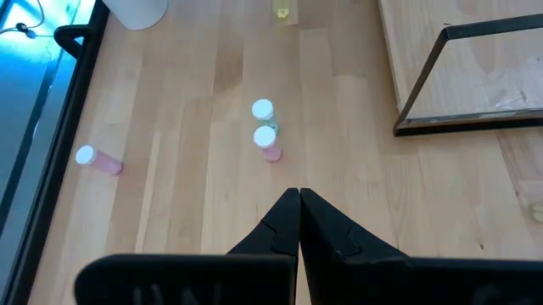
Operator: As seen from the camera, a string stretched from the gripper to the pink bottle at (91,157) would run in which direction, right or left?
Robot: left
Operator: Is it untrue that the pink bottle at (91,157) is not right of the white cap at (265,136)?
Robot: no
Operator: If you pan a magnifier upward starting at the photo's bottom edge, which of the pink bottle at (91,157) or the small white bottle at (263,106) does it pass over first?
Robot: the pink bottle
